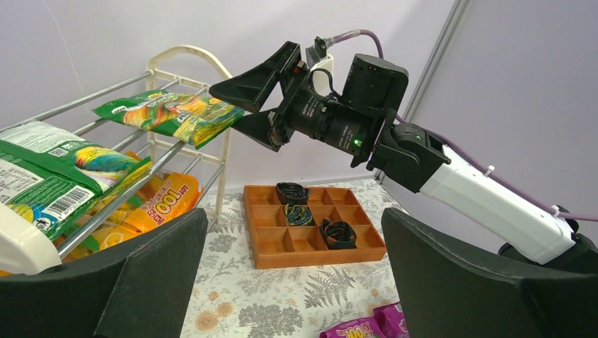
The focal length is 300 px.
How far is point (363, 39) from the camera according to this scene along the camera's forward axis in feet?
2.765

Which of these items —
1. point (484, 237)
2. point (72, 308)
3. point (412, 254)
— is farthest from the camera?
point (484, 237)

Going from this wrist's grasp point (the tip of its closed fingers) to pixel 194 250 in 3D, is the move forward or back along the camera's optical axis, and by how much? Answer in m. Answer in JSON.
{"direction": "back", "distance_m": 0.020}

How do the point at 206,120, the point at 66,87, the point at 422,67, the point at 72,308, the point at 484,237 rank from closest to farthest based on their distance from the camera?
1. the point at 72,308
2. the point at 206,120
3. the point at 66,87
4. the point at 484,237
5. the point at 422,67

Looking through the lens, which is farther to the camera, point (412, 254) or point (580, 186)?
point (580, 186)

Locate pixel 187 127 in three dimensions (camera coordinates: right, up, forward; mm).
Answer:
(-145, 58, 389)

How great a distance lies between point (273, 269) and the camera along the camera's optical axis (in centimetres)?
71.1

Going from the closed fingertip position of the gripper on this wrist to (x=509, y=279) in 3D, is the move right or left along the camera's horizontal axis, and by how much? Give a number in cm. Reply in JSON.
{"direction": "right", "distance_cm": 4.4}

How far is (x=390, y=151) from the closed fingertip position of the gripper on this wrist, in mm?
231

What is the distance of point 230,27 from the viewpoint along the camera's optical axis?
0.668 m

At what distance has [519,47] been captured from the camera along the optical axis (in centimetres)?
78.2

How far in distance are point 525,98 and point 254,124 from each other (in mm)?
736

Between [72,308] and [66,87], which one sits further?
[66,87]

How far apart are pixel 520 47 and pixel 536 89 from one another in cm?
12.0

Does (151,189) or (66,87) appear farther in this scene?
(66,87)

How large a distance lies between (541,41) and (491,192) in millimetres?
639

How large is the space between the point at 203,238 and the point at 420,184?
29.6 centimetres

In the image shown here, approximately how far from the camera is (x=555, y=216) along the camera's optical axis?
0.368 m

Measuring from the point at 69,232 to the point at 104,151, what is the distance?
9.8 centimetres

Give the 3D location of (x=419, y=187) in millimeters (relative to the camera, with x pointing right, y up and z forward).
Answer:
(145, -19, 370)

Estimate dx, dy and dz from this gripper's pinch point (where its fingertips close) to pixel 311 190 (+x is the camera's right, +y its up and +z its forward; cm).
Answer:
(3.6, -3.8, 79.6)

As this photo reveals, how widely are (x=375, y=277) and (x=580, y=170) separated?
21.08 inches

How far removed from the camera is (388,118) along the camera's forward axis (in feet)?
1.160

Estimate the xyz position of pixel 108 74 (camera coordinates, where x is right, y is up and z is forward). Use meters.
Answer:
(-0.392, 0.199, 0.614)

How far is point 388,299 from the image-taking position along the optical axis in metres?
0.719

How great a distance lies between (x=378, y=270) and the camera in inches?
31.03

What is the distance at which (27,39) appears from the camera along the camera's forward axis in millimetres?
529
